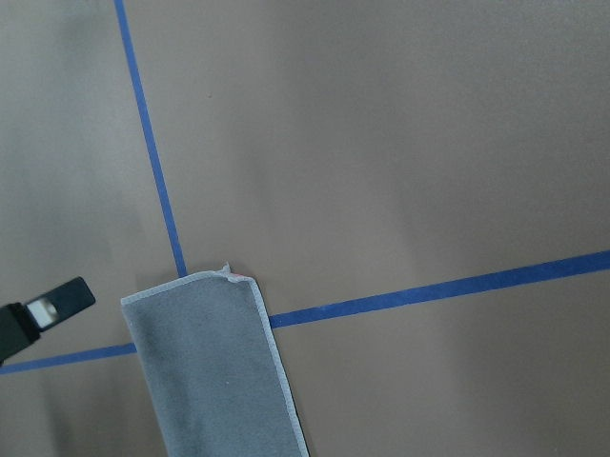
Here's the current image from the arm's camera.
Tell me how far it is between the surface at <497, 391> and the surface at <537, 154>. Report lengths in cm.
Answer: 14 centimetres
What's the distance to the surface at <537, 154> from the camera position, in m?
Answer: 0.25 metres
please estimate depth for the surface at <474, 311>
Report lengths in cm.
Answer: 27 centimetres
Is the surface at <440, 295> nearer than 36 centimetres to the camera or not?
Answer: yes
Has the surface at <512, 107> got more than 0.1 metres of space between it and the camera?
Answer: yes
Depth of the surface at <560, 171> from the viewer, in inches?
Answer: 10 inches
